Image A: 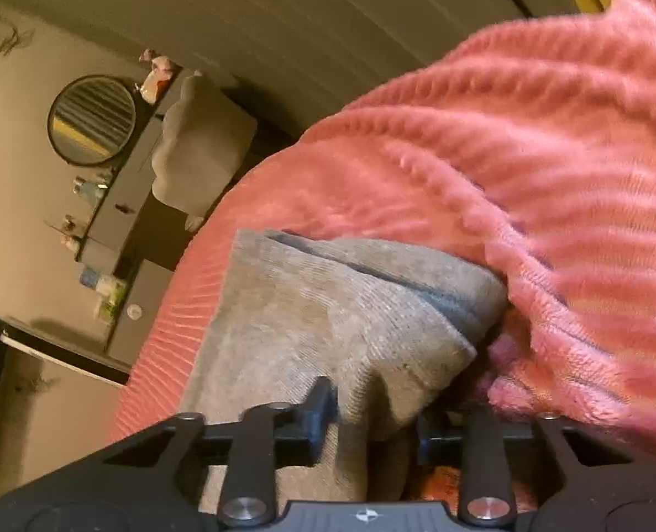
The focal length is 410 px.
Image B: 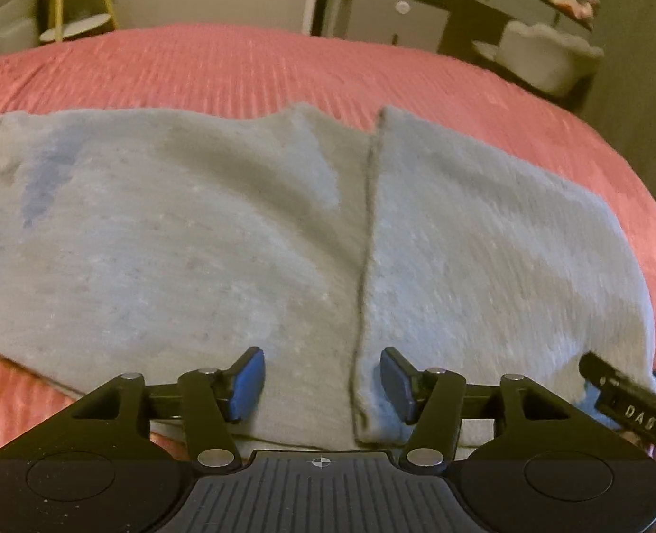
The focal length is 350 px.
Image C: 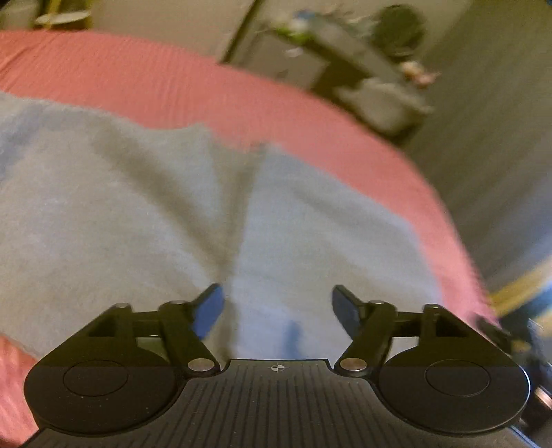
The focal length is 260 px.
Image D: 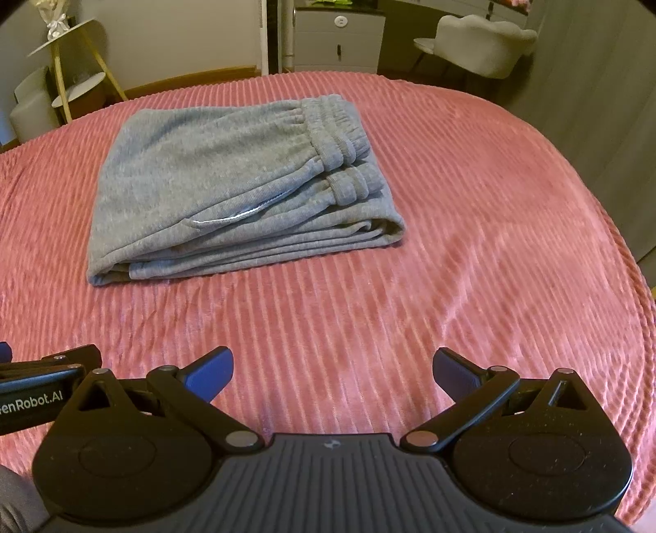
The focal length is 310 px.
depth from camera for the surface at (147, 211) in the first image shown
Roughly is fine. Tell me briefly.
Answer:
Depth: 152 centimetres.
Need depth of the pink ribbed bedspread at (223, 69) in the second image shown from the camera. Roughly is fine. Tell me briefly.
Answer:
It's roughly 37 centimetres from the lens.
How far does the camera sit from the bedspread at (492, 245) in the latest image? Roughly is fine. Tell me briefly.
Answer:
I'd say 33 centimetres.
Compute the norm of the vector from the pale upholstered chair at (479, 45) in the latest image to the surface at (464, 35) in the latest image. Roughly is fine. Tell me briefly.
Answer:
8 centimetres or so.
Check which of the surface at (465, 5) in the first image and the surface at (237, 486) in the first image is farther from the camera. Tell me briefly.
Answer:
It's the surface at (465, 5) in the first image.
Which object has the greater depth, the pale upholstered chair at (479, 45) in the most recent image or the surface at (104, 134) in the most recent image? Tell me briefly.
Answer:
It would be the pale upholstered chair at (479, 45) in the most recent image.
